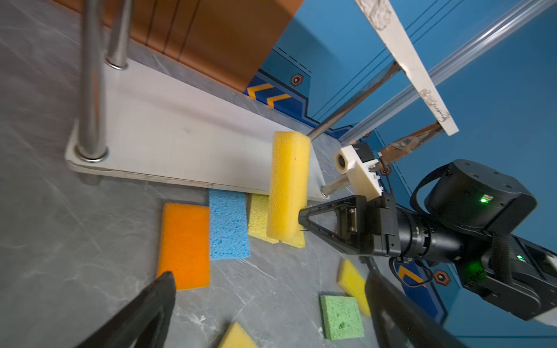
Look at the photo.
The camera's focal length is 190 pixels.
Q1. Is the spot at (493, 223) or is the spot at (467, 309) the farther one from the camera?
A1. the spot at (467, 309)

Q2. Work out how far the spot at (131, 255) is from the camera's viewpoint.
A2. 26.1 cm

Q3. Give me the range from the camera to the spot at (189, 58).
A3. 52.5 cm

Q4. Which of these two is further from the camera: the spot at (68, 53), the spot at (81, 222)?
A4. the spot at (68, 53)

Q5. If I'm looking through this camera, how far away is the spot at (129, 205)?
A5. 28.5 cm

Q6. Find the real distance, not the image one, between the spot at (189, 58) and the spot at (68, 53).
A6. 25.0 cm

